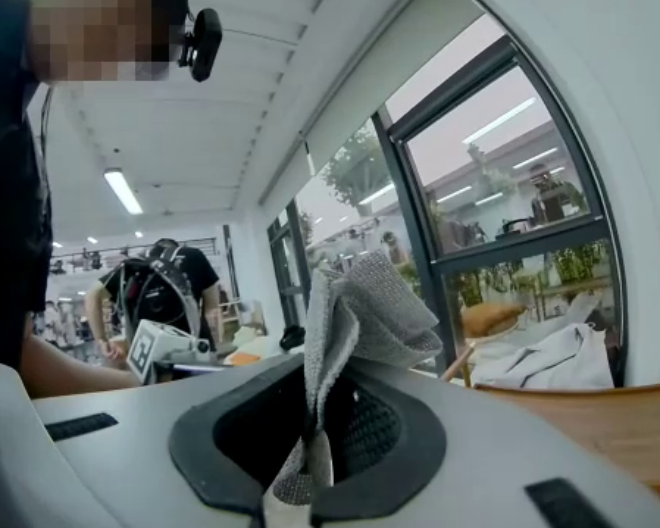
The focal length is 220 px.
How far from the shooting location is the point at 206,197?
3179 millimetres

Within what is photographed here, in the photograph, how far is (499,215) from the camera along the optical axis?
878 millimetres

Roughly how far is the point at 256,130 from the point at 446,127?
6.526 ft

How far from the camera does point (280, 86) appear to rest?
1621 millimetres

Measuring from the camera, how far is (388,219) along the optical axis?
1461 mm

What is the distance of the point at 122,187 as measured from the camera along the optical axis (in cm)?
174.1

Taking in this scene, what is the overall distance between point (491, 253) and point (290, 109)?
1834 mm

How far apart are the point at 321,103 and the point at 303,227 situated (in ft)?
4.303

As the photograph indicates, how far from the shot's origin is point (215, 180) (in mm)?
2832

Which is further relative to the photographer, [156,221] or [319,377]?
[156,221]

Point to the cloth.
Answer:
[365,309]

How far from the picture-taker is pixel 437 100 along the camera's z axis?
36.33 inches

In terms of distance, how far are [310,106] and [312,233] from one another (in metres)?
1.248

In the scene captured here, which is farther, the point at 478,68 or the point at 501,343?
the point at 501,343

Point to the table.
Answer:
[622, 419]

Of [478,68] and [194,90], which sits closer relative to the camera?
[478,68]

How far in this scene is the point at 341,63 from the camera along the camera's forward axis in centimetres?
123.8

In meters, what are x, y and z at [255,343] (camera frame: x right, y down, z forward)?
(-1.004, 1.095, 2.854)

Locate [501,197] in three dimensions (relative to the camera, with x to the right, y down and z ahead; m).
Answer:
(0.783, -0.283, 0.848)
